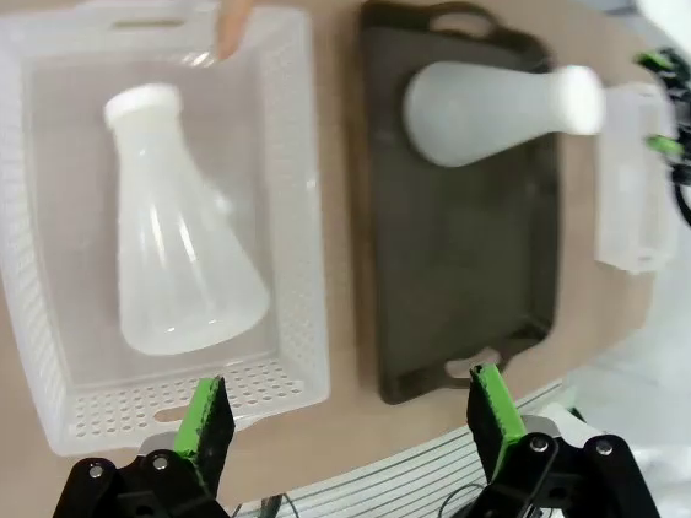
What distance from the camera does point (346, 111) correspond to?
0.375m

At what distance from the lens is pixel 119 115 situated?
243 millimetres

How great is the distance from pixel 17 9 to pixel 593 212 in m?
0.729

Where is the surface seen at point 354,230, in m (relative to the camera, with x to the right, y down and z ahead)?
(0.008, -0.026, 0.397)

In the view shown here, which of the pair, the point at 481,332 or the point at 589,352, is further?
the point at 589,352

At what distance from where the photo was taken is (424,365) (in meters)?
0.468

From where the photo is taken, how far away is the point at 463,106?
346mm

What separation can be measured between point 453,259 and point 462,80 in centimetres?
18.9

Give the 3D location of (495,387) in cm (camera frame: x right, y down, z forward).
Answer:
(4.3, 3.7, 11.9)

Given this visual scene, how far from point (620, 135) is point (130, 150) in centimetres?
62.1

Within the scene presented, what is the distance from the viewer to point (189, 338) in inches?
9.77

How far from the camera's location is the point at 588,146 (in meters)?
0.570

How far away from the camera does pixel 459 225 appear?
45.6cm

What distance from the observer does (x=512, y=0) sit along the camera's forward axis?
1.512 feet

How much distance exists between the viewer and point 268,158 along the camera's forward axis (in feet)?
1.118

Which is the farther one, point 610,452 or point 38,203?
point 38,203

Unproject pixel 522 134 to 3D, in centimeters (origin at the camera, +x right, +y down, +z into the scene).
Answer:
(14.1, -9.9, 32.7)

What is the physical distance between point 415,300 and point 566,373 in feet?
1.259

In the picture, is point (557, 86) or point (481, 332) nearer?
point (557, 86)

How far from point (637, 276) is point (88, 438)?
89.0cm

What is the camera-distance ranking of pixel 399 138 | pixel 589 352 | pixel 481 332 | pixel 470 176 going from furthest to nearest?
pixel 589 352 > pixel 481 332 > pixel 470 176 > pixel 399 138

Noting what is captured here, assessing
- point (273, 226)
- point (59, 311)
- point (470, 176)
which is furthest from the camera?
point (470, 176)

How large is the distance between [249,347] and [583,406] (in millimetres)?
1793
